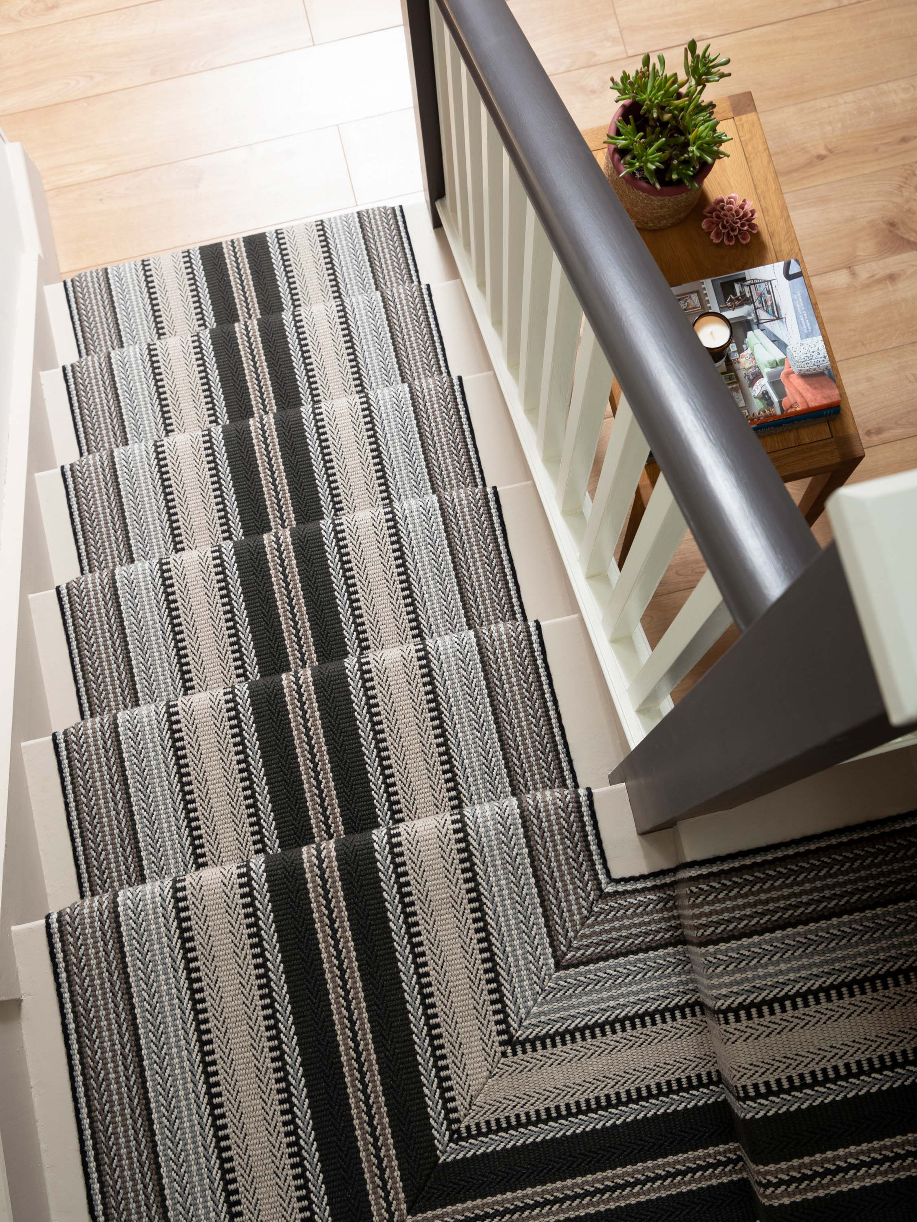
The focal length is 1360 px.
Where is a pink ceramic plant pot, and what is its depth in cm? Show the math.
Location: (646, 193)
Endpoints: (608, 126), (676, 224)
Size in pixels = sqrt((676 - 608)^2 + (224 - 126)^2) = 119 px
Actual size: about 17.7 cm
Distance from the camera = focal length * actual size / size in pixels = 1360 * 17.7 / 119 = 202.3 cm
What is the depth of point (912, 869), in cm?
155.8
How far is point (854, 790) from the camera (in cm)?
158.3
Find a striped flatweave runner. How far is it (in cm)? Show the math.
Location: (312, 755)
Endpoints: (66, 810), (554, 700)
Size in pixels = sqrt((554 - 66)^2 + (810 - 700)^2) = 500 px
Actual size: about 66.7 cm
Distance from the camera = focal length * actual size / size in pixels = 1360 * 66.7 / 500 = 181.4 cm
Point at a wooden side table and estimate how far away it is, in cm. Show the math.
Location: (770, 243)
Endpoints: (719, 104), (811, 522)
Size in pixels = sqrt((811 - 719)^2 + (522 - 104)^2) = 428 px
Actual size: about 65.0 cm
Distance from the camera = focal length * actual size / size in pixels = 1360 * 65.0 / 428 = 206.5 cm
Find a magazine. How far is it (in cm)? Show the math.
Location: (769, 345)
Endpoints: (732, 273), (808, 422)
Size in pixels = sqrt((808 - 732)^2 + (422 - 273)^2) = 167 px
Actual size: about 24.5 cm
Distance from the camera = focal length * actual size / size in pixels = 1360 * 24.5 / 167 = 199.5 cm
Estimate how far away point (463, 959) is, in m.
1.664
